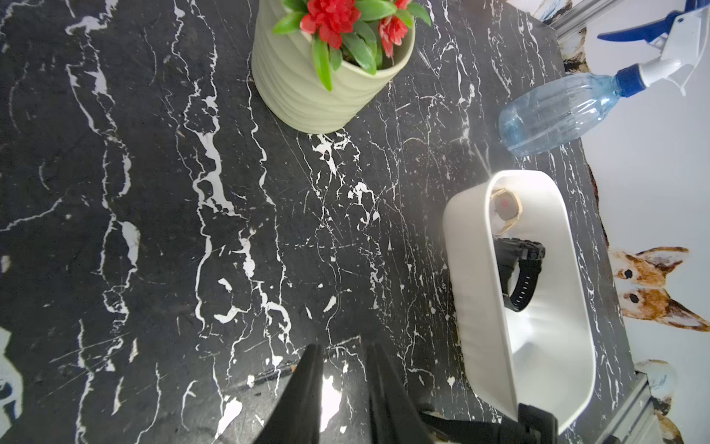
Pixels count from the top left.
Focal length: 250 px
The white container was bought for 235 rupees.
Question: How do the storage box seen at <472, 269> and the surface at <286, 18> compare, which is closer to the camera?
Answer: surface at <286, 18>

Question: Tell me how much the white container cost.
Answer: The white container cost 235 rupees.

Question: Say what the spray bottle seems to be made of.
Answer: The spray bottle seems to be made of plastic.

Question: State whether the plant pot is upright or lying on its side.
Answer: upright

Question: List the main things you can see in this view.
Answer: There is a potted plant with red flowers, a blue spray bottle, a white container holding a black watch and another item, a dark marbled surface, and dog pictures on a white background.

